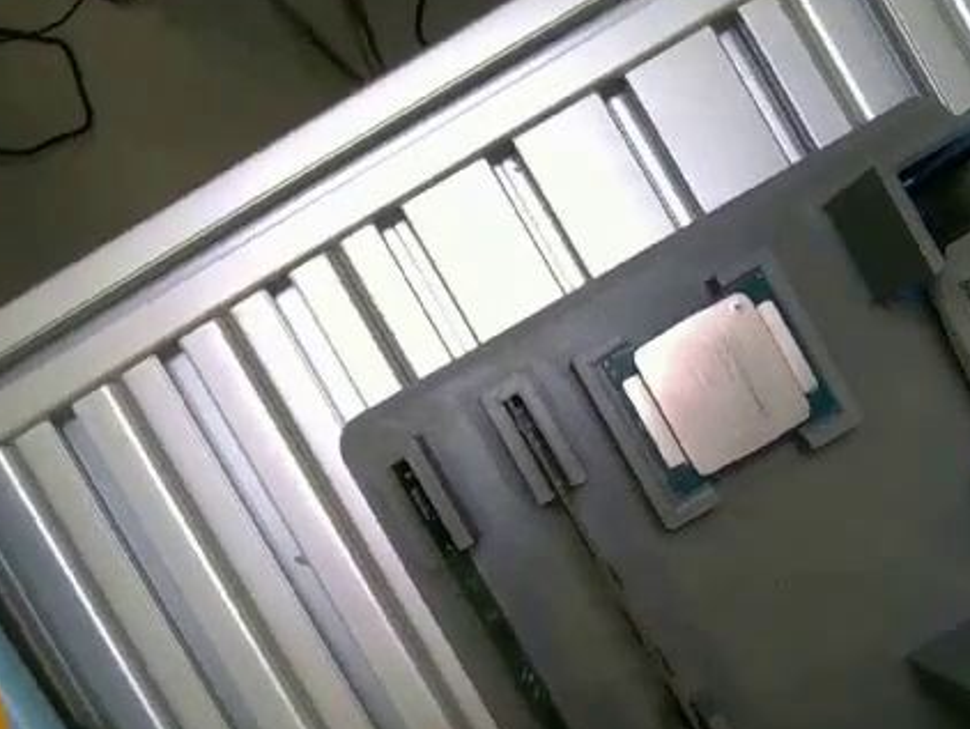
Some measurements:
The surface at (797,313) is 0.019m above the work surface.
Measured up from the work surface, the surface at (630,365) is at 0.019m.
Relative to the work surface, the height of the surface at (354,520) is 0.000m.
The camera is 0.280m above the work surface.
